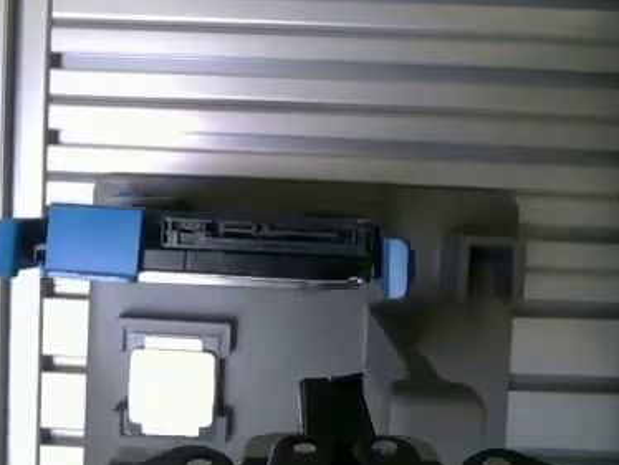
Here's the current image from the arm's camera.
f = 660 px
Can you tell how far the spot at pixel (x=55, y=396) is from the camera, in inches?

That's 13.4 in.

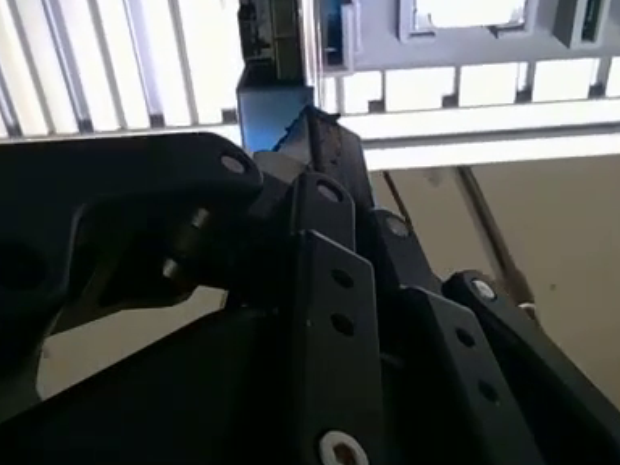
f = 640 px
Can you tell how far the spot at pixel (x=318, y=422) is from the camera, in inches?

That's 2.8 in.

